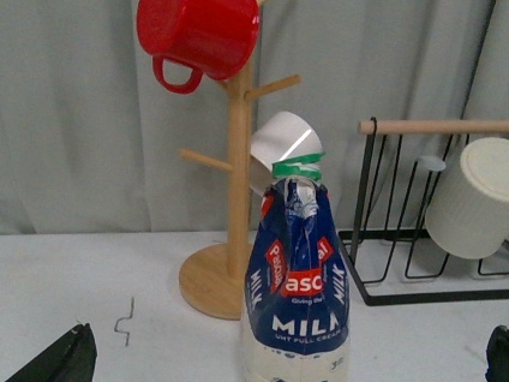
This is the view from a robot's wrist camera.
range to the milk from gripper tips - 0.182 meters
